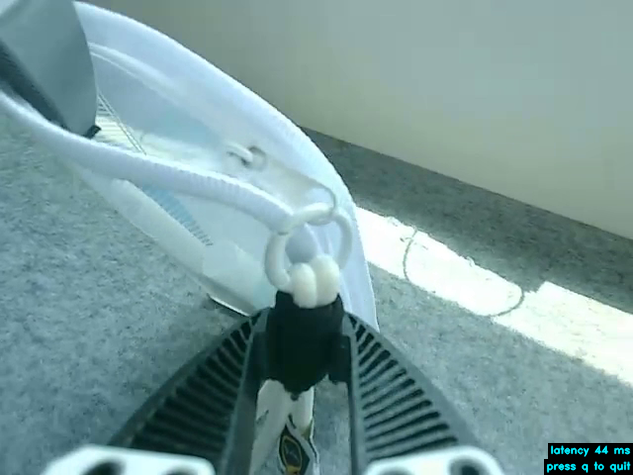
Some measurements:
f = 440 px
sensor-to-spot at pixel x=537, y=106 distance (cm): 39.3
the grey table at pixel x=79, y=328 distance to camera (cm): 28.1
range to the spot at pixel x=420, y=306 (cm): 32.2
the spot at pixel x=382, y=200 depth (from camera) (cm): 42.5
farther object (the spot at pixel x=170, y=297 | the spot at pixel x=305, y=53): spot at pixel x=305, y=53
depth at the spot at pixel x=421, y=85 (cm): 43.6
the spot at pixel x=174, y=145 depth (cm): 13.7
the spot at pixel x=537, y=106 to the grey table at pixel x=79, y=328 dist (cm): 39.7
